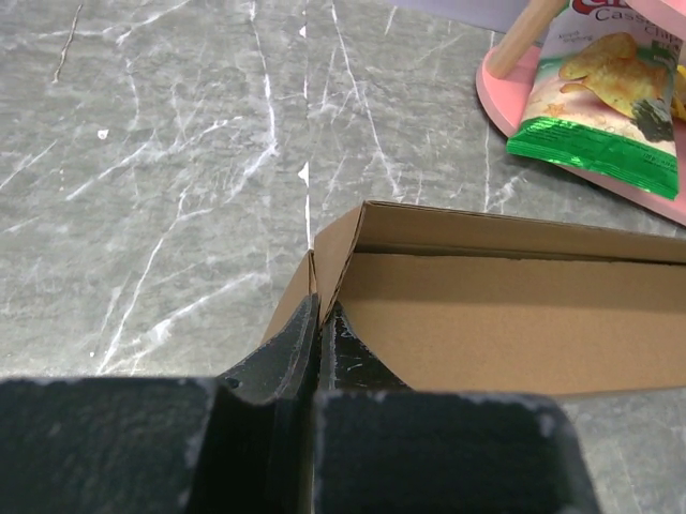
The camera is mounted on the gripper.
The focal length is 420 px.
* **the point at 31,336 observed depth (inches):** 11
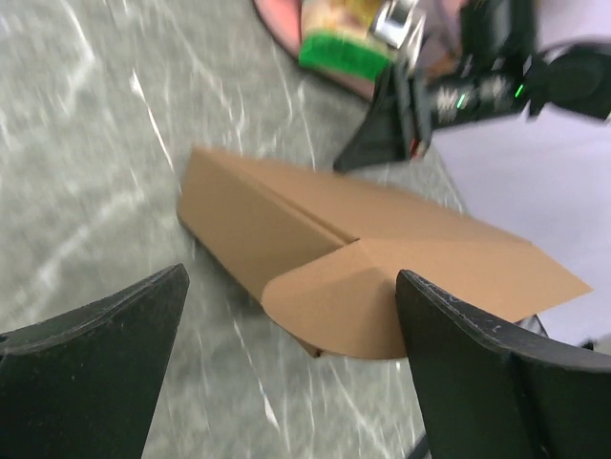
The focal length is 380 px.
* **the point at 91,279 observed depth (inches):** 10
